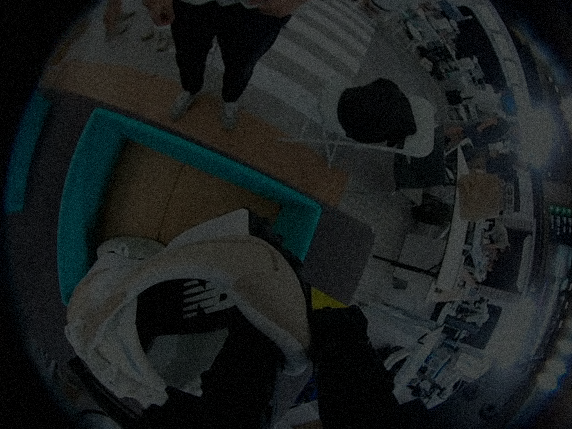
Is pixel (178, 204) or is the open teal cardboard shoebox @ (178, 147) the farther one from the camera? Pixel (178, 204).
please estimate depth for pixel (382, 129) 28.7 inches.
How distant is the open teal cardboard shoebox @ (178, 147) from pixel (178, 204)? 5.4 inches.
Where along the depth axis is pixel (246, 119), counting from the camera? 41.6 inches.
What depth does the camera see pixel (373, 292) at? 70.2 inches.
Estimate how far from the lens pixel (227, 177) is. 11.5 inches.
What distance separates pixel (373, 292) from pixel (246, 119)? 76.7 inches.
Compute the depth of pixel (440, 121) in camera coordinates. 99.2 inches.
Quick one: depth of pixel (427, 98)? 88.7 inches.
